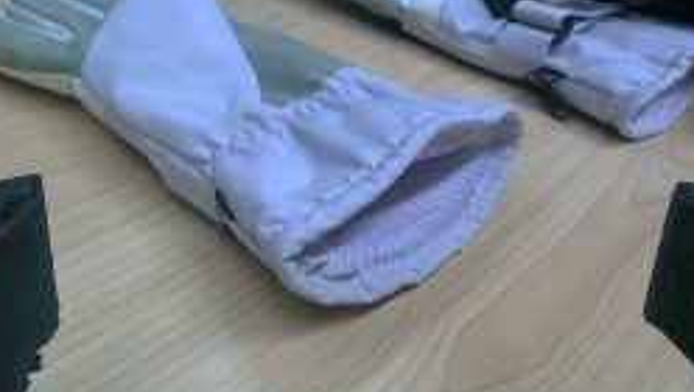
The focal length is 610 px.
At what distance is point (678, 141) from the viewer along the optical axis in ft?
0.963

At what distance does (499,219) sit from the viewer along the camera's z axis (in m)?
0.226

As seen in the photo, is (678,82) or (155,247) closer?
(155,247)

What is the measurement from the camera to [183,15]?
0.731ft

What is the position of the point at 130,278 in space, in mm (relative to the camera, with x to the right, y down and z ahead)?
(-64, 24, 176)

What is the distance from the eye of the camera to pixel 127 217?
198 millimetres

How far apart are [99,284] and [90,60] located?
93 millimetres

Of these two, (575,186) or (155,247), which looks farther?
(575,186)

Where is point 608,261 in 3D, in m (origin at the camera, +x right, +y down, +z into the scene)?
(0.088, 0.022, 0.214)

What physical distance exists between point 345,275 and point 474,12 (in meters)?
0.219

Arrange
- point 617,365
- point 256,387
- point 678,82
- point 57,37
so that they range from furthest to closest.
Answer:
point 678,82
point 57,37
point 617,365
point 256,387

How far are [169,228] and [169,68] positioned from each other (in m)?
0.058

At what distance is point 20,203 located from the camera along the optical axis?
0.073 meters

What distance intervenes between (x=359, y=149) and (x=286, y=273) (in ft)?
0.139

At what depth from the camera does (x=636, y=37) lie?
30.3 cm

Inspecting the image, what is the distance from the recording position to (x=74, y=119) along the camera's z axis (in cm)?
24.2

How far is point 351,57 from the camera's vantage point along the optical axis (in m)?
0.326

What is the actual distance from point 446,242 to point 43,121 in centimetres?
16.6

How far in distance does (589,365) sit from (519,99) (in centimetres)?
16.5

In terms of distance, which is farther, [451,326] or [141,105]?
[141,105]

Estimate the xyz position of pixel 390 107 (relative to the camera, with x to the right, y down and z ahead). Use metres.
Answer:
(0.013, -0.027, 0.187)

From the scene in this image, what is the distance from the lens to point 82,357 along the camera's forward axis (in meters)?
0.151

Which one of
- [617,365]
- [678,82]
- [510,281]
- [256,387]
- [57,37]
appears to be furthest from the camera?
[678,82]
